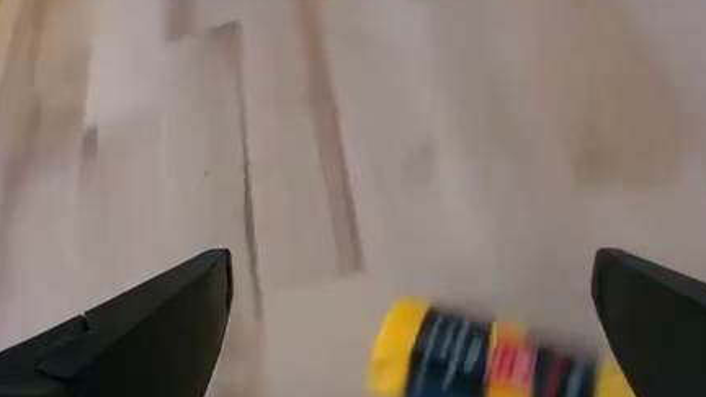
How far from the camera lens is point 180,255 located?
0.745 ft

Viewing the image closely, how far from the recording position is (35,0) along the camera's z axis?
333 millimetres

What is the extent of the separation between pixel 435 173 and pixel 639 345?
131mm

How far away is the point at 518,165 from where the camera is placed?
0.685 feet

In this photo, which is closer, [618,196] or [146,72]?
[618,196]

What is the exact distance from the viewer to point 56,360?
0.210 feet

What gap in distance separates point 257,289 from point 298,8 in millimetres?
151

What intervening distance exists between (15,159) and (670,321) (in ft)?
0.980

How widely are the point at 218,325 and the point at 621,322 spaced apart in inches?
2.95

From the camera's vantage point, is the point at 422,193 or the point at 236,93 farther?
the point at 236,93

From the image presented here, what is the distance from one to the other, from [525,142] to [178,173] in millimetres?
155

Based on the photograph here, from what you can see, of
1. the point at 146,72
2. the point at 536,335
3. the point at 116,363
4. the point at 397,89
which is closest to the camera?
the point at 116,363

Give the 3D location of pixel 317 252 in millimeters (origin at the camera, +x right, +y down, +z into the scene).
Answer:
(-14, 21, 213)

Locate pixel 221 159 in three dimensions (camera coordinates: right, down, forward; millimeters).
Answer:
(-60, -18, 244)

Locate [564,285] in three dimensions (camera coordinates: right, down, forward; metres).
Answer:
(0.074, 0.030, 0.185)

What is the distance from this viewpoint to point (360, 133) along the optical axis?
0.764 feet

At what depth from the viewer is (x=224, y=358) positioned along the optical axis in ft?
0.666

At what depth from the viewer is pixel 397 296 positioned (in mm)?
198

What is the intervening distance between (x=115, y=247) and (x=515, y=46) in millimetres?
200

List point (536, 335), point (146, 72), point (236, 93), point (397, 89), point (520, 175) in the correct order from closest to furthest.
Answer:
1. point (536, 335)
2. point (520, 175)
3. point (397, 89)
4. point (236, 93)
5. point (146, 72)

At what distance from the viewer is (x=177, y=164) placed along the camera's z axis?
9.80 inches

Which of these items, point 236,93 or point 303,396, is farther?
point 236,93

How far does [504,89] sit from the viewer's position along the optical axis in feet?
0.742
